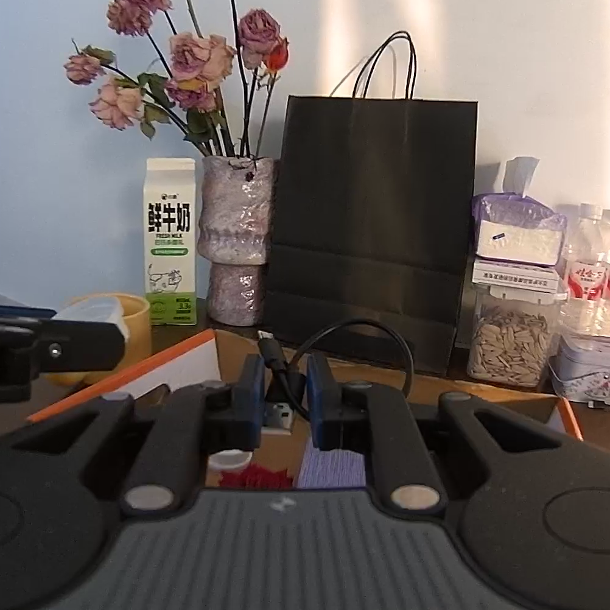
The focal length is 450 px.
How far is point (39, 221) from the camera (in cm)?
99.2
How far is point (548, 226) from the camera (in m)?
0.435
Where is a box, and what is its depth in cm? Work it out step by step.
Pixel: (169, 179)
Endpoints: (170, 157), (170, 324)
Apparent size = 324 - 157 = 167 px
True size ≈ 23.7 cm
Depth = focal length · true size / apparent size = 450 · 23.7 / 167 = 63.9 cm
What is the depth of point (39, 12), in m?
0.919
